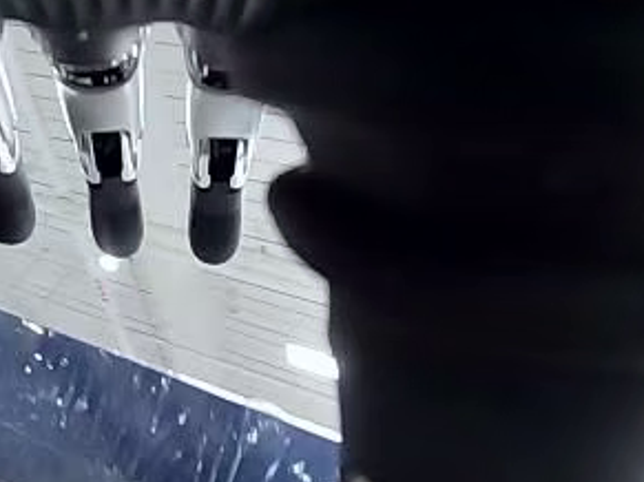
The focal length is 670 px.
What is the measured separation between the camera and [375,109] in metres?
0.055

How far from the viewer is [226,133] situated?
167 millimetres

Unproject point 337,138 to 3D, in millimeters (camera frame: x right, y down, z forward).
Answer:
(1, -8, 58)

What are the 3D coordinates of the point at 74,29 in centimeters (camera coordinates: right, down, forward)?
(-2.6, -2.2, 7.3)

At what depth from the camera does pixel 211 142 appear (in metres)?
0.172

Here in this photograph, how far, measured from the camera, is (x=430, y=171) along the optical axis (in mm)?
55

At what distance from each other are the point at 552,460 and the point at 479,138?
2.7cm

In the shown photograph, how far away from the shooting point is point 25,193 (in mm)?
176

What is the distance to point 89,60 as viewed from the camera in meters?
0.153

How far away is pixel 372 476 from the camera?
0.217 ft

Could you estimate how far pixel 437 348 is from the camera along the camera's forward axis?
57mm

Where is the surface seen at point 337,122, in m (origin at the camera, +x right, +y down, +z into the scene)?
(0.001, -0.009, 0.058)

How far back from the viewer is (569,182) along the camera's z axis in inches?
2.07
